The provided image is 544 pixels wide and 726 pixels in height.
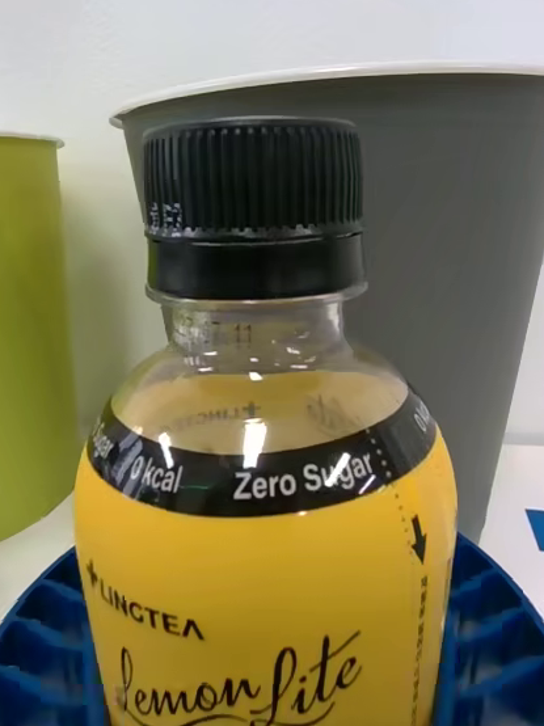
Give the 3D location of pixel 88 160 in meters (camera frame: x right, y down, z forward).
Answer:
(-0.133, -0.147, 0.367)

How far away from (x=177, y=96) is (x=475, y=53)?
0.756ft

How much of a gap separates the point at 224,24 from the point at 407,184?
23.6cm

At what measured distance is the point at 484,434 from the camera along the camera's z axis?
22.4cm

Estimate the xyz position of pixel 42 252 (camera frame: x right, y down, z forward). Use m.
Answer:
(-0.134, -0.065, 0.296)

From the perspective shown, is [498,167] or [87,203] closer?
[498,167]

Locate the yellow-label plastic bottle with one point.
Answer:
(264,557)

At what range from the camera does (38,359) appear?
0.307 m

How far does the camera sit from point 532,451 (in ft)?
1.236

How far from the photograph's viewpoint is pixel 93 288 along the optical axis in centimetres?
40.7

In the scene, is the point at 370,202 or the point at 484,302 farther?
the point at 484,302

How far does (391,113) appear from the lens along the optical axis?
0.487 feet

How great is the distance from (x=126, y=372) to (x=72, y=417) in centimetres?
8.3

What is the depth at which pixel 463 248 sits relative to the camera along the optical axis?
175 millimetres

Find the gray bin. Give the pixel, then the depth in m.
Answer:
[481, 256], 0.179 m

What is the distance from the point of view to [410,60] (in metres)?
0.309

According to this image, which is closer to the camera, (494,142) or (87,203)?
(494,142)

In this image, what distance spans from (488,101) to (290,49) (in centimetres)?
21.1

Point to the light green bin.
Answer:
(3, 349)

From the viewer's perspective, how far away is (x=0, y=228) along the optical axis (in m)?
0.264
